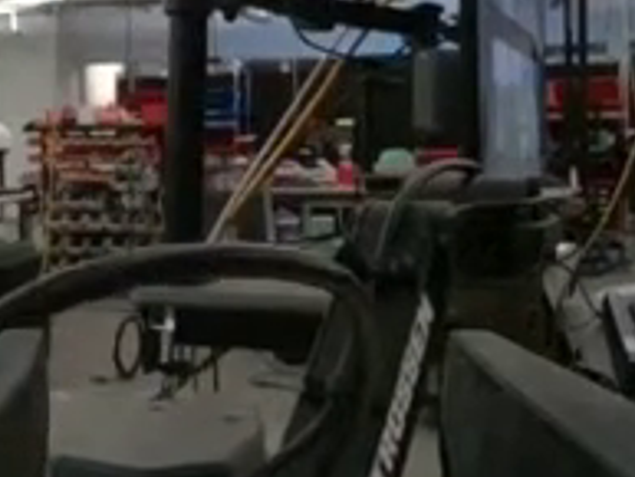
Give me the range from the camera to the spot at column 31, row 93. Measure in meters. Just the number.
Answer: 5.3
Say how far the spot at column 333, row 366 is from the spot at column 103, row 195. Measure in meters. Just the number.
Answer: 4.8
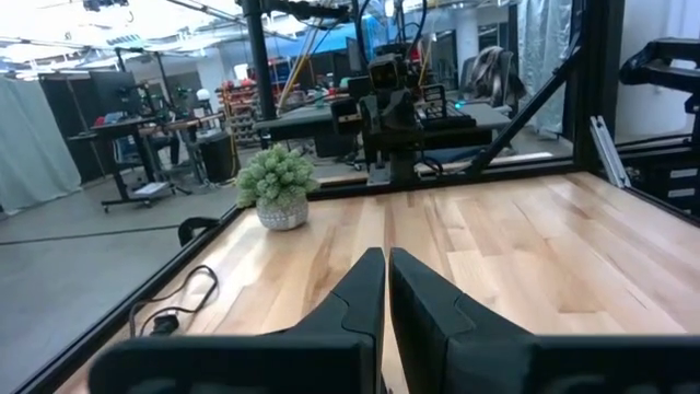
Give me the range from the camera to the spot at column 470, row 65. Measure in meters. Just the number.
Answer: 2.8
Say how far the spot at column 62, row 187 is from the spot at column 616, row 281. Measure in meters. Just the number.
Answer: 5.6
